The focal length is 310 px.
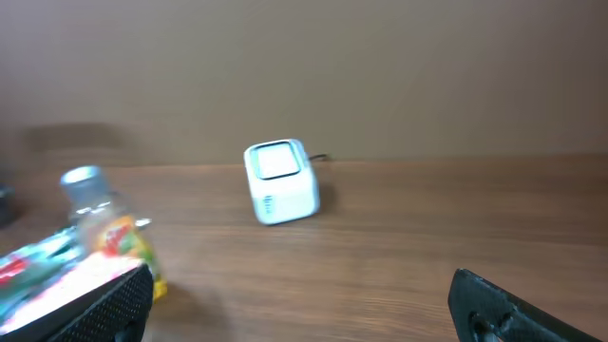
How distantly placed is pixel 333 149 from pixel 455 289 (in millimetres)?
545

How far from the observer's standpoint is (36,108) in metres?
0.73

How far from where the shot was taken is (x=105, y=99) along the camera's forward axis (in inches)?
26.88

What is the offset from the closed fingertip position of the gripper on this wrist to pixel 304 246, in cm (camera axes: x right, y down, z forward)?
(0.5, 6.5, 30.8)

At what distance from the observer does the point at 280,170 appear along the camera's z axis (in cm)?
46.4

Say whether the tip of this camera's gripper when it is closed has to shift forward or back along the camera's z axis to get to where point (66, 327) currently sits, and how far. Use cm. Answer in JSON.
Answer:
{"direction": "back", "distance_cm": 3.4}

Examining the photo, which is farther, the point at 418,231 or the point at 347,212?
the point at 347,212

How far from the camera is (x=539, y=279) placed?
0.31 meters

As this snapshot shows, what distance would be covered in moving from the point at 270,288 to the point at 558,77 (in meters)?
0.55

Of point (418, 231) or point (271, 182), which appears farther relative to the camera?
point (271, 182)

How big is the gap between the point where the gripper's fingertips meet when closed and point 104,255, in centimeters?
22.5

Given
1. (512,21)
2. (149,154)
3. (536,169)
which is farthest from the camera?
(149,154)

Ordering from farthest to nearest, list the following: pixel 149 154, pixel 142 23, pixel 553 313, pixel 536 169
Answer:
pixel 149 154, pixel 142 23, pixel 536 169, pixel 553 313

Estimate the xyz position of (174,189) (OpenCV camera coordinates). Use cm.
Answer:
(-25.1, 3.8, 60.8)

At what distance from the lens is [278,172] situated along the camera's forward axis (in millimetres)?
461

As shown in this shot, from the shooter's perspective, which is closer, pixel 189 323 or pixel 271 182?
pixel 189 323

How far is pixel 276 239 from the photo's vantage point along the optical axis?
423 millimetres

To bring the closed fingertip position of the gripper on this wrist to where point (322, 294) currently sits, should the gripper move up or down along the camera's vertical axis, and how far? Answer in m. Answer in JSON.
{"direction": "down", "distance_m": 0.098}

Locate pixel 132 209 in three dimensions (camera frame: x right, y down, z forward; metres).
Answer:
(-0.305, 0.071, 0.554)

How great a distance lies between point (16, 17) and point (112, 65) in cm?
21.5

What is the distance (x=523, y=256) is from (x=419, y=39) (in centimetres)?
35.7

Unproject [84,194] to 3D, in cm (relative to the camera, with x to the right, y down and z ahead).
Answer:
(-20.0, 2.2, 28.1)

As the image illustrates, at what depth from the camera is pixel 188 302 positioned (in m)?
0.34

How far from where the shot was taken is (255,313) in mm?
316

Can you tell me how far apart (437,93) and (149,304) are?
0.56 meters

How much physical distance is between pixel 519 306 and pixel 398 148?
0.56 m

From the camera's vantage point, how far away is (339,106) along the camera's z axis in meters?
0.59
